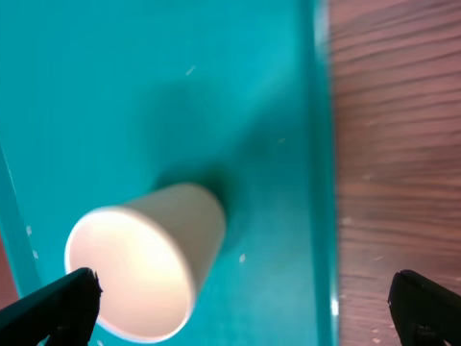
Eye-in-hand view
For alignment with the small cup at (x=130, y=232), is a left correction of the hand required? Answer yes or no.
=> Yes.
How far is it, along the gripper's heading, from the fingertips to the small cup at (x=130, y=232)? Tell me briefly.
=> The approach depth from the fingertips to the small cup at (x=130, y=232) is about 61 mm.
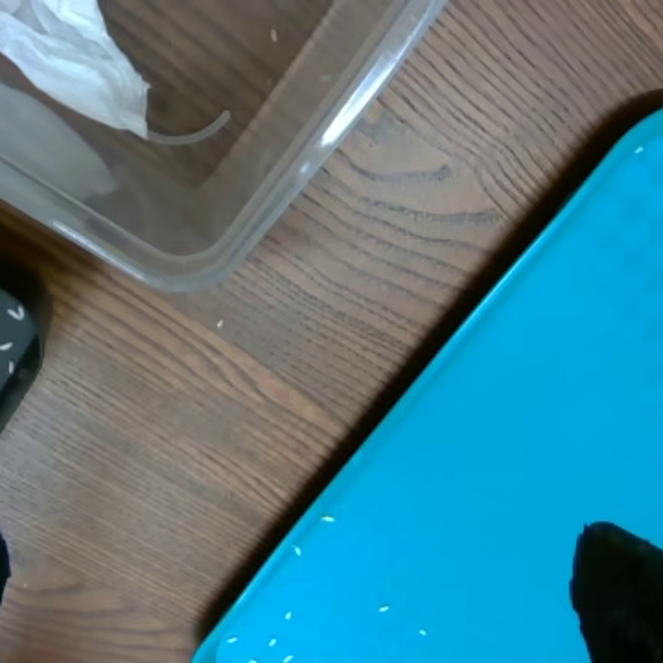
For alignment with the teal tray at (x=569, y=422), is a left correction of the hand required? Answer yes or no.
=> No.
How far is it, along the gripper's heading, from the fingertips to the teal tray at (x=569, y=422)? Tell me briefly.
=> The approach depth from the fingertips to the teal tray at (x=569, y=422) is about 184 mm.
